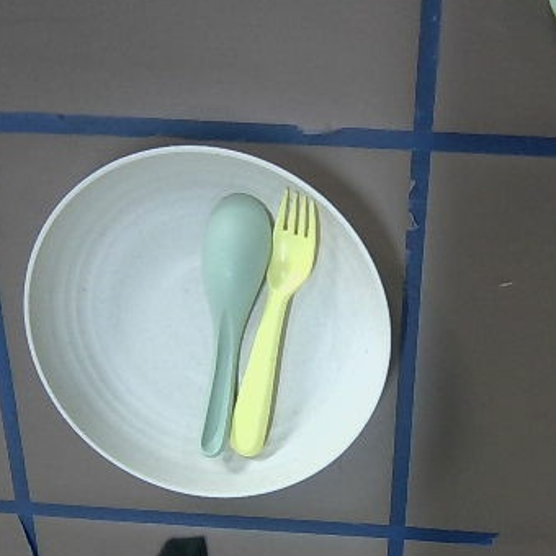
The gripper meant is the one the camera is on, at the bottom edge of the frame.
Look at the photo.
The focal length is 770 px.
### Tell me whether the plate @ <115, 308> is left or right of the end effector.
Left

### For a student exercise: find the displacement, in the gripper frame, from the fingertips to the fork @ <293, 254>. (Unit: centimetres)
Left by 6.4 cm, up by 4.6 cm, forward by 25.8 cm

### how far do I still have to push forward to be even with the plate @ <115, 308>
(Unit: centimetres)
27.7 cm

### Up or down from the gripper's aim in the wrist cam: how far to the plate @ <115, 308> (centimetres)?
Up by 1.4 cm

